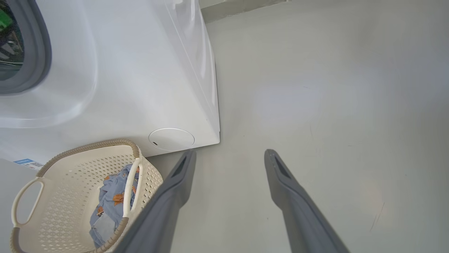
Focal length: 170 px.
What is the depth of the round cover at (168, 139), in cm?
41.7
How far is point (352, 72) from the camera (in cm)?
48.8
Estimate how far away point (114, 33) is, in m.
0.209
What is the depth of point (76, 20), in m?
0.205
